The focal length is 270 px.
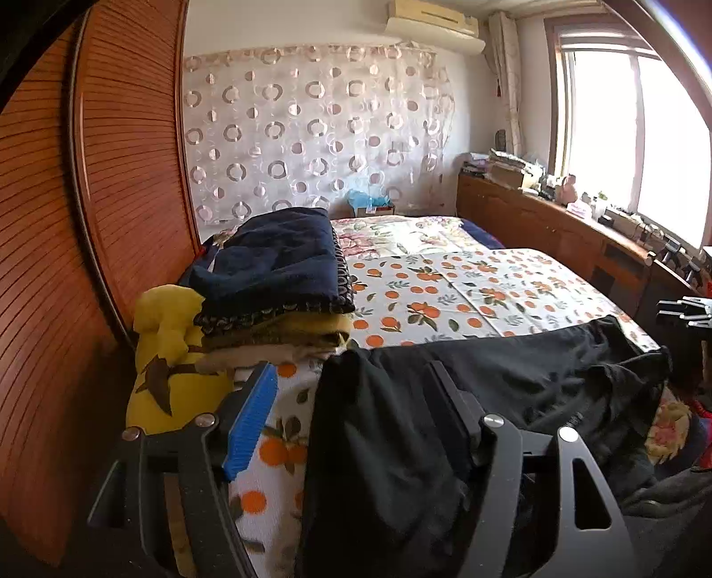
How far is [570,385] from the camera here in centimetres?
22.0

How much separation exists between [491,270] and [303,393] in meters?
0.413

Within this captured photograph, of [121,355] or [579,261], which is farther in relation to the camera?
[579,261]

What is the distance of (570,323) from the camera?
32.4 centimetres

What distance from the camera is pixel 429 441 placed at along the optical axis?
18.5 cm

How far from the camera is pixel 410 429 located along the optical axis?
0.193 meters

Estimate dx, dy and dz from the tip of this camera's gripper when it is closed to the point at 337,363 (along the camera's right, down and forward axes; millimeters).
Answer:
(-10, 24, 115)

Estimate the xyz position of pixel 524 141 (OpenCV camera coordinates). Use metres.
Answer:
(1.476, -1.330, 1.670)

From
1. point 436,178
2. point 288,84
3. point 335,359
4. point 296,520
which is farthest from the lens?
point 436,178

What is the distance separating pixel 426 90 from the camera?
171.1 centimetres

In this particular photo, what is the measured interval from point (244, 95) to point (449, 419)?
223.0 cm

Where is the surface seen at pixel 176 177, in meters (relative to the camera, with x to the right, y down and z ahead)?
(-0.720, -0.509, 0.901)

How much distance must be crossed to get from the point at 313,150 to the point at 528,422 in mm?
2117

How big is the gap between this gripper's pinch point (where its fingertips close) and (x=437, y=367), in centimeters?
4.6

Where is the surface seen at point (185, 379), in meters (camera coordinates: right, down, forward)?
(-0.244, 0.120, 0.345)

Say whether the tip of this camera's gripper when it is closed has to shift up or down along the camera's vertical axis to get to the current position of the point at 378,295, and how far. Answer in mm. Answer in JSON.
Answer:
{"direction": "up", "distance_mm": 40}

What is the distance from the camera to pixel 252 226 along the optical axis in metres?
0.402

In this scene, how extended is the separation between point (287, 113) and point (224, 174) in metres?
0.658

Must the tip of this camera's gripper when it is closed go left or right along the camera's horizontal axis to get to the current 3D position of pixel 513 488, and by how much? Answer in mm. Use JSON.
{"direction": "right", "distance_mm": 39}

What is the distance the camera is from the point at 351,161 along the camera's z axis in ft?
6.443

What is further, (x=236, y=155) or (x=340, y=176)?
(x=340, y=176)

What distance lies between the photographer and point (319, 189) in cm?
201.7

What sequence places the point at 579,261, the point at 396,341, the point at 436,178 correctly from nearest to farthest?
the point at 396,341 < the point at 579,261 < the point at 436,178

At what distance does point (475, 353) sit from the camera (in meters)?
0.267

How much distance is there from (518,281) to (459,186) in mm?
2092

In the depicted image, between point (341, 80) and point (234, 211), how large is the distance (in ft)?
4.382

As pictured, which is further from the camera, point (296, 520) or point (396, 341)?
point (396, 341)
